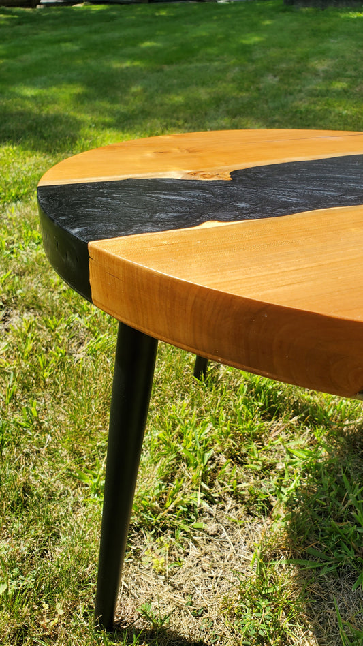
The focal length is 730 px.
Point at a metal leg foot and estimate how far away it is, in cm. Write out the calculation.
Location: (122, 459)
Edge pixels: (103, 625), (136, 331)
Span in pixels = sqrt((136 - 103)^2 + (625 - 331)^2) = 296 px
Physical span: about 36.0 cm
Depth = focal length * physical span / span in pixels = 730 * 36.0 / 296 = 88.8 cm
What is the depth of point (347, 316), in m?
0.63
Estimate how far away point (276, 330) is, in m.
0.64
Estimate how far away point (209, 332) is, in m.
0.67
